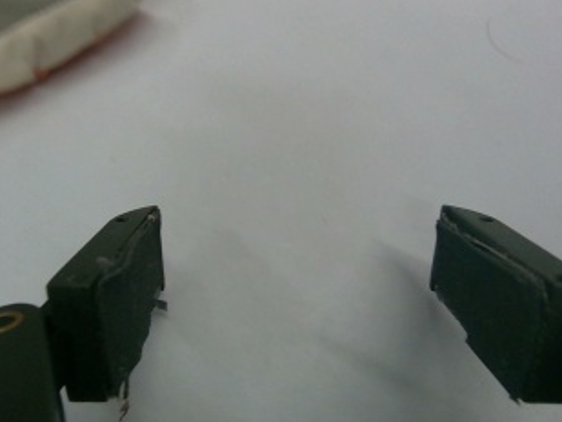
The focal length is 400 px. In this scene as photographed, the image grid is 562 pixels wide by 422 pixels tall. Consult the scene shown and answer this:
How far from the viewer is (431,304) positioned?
0.112 metres

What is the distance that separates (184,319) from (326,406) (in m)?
0.043

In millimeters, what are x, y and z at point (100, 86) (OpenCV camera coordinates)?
(-66, -46, 142)

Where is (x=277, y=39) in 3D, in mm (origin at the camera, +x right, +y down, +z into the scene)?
(-2, -69, 158)

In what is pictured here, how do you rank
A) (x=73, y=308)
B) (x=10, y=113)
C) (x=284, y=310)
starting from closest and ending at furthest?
(x=73, y=308) < (x=284, y=310) < (x=10, y=113)

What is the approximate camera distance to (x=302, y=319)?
4.27 inches

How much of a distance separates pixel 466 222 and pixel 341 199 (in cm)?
4.8

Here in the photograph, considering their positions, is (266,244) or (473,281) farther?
(266,244)

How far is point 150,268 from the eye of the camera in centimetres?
8.4

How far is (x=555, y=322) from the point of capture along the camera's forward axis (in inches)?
2.45

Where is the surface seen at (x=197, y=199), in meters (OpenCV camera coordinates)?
(-0.026, -0.004, 0.123)

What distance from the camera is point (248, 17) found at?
16.3 centimetres

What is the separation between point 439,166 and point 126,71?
11.8cm

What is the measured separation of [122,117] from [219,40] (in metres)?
0.050

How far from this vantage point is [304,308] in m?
0.110

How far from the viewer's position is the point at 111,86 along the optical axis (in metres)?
0.142

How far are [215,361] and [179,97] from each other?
91 mm

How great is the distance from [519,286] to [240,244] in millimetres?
72

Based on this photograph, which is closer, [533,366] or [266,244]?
[533,366]

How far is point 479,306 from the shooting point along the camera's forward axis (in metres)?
0.078

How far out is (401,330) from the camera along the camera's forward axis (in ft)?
0.356

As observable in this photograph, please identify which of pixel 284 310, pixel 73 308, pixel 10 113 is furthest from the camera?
pixel 10 113

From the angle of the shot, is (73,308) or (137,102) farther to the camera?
(137,102)
